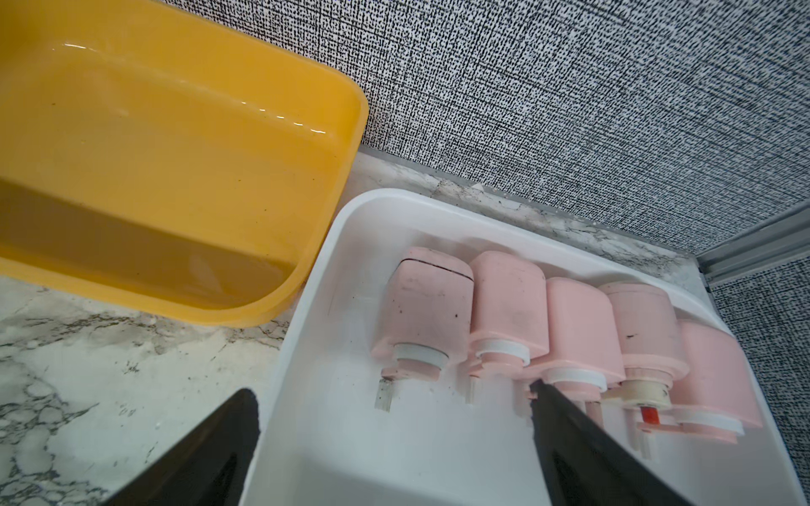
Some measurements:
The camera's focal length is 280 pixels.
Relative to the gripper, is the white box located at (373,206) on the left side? Yes
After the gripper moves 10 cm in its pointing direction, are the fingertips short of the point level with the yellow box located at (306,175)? Yes
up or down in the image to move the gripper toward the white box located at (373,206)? up
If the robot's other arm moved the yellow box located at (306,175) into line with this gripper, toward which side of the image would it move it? right
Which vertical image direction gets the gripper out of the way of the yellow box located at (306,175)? down
